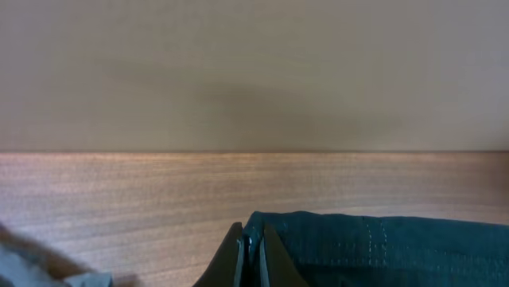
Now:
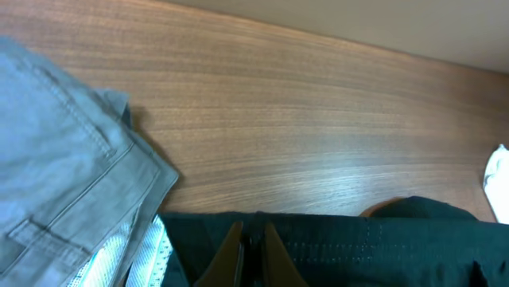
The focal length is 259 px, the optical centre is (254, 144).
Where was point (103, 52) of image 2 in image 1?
[100, 217]
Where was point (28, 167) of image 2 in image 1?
out of view
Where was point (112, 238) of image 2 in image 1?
out of view
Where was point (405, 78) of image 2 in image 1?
[434, 180]
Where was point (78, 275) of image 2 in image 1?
out of view
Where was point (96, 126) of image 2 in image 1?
out of view
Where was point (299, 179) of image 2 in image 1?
out of view
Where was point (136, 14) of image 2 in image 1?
[137, 171]
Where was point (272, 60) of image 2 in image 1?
[278, 192]
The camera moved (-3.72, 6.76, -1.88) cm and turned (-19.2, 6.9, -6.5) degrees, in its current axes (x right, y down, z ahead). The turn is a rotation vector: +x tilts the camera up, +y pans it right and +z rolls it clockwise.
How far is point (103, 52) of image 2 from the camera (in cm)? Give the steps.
Same point in image 1: (100, 217)
Lens distortion: small
With the camera's turn undone = (100, 217) rotated by (19.2, -6.9, 6.5) degrees = (56, 110)
Shift in y = 110 - 52 = 58 px
Pixels from centre = 110 - 144 = -34 px
Depth = (focal length * move down - pixels from centre * move ahead) / shift = (259 * 6.76 - (-34) * (-1.88)) / 58 = (1750.84 - 63.92) / 58 = 1686.92 / 58 = 29.1 cm
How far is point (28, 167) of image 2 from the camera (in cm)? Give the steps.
Same point in image 1: out of view, so can't triangulate
Depth: about 14.9 cm
